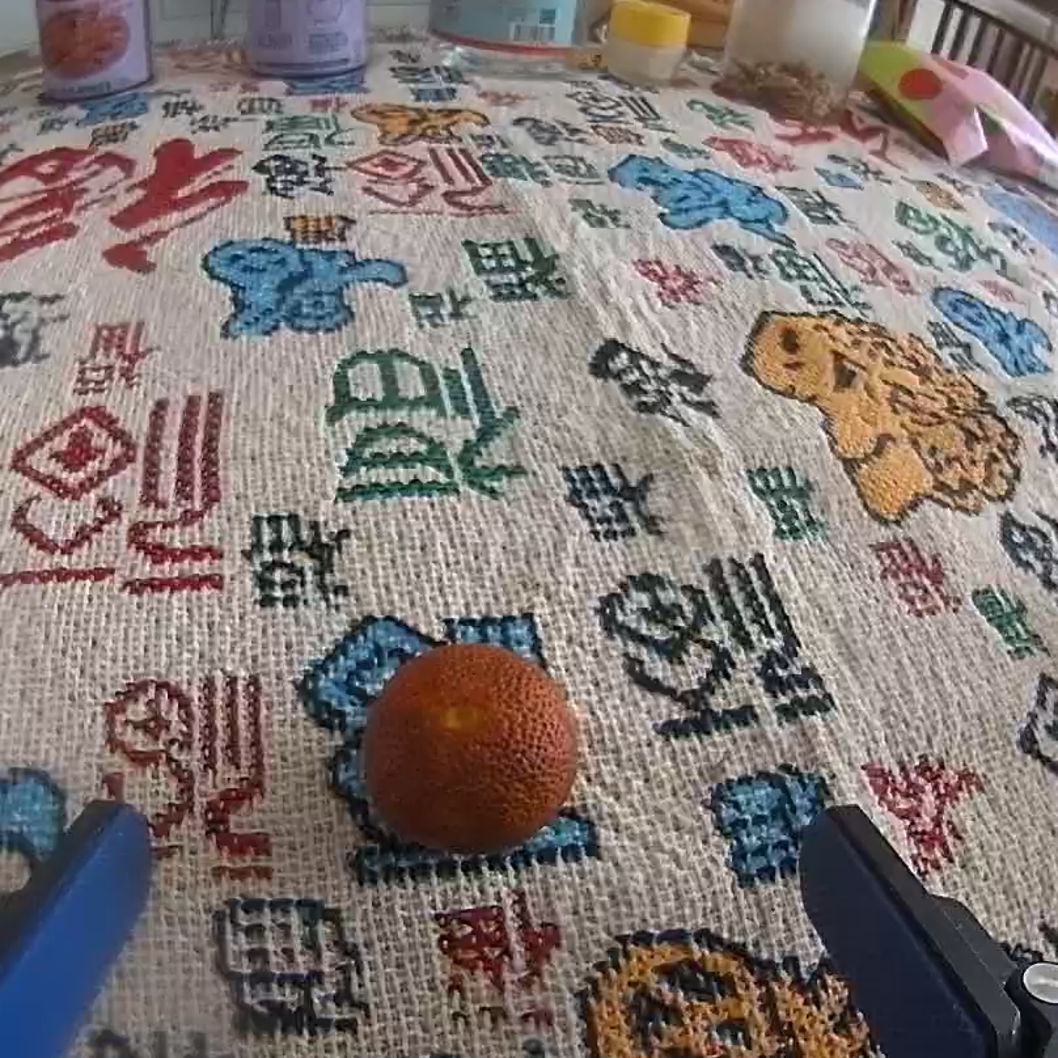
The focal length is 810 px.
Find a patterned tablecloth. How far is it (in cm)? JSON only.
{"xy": [427, 343], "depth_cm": 20.9}
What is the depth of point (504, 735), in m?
0.110
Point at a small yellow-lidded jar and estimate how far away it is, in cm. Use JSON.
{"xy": [647, 42], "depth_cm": 37.9}
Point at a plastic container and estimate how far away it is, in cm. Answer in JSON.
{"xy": [804, 21], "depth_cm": 36.5}
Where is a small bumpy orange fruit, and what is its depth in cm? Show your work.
Position in the image: (473, 748)
Edges: (360, 748), (579, 748)
Apparent size = 579 - 360 = 219 px
Actual size ~ 3.2 cm
Distance from the camera = focal length * actual size / apparent size = 810 * 3.2 / 219 = 11.8 cm
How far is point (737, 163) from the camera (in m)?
0.330
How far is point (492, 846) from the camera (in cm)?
11.3
